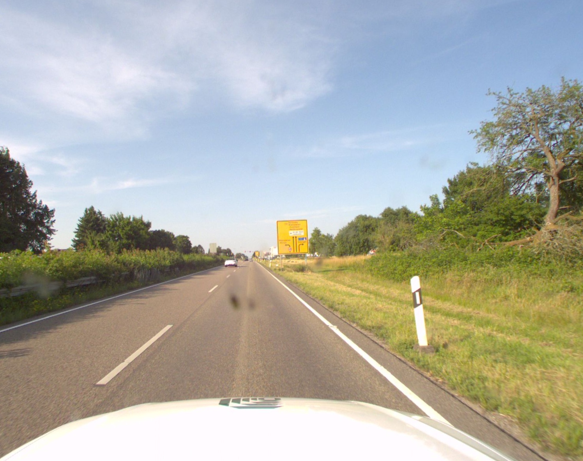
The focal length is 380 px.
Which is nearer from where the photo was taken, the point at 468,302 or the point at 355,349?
the point at 355,349

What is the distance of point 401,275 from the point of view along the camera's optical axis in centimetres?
2095

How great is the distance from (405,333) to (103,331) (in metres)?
5.88

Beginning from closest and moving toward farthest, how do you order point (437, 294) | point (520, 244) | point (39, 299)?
point (39, 299)
point (437, 294)
point (520, 244)

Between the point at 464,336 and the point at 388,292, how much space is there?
9.47 m

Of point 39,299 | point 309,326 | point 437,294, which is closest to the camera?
point 309,326

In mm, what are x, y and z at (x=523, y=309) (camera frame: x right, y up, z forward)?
(5478, -1921, 9778)

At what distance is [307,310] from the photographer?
10.7m

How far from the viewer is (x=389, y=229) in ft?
247

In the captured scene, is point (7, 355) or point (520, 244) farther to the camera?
point (520, 244)

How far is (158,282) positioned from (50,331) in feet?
52.3

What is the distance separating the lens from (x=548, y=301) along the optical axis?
1083 cm

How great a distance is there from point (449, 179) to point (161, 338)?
3517 centimetres

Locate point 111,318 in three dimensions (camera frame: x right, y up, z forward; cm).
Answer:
(-461, -222, 902)

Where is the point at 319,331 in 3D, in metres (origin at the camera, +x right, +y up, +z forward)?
(0.52, -2.03, 7.70)

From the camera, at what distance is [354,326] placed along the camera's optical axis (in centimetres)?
856

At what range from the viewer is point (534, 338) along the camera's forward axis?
793cm

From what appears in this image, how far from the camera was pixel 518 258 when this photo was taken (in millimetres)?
17531

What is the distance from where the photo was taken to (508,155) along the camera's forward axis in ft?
85.0

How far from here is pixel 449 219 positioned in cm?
3285

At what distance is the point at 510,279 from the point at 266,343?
1165 centimetres

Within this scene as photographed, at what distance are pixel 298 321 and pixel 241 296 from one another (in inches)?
240
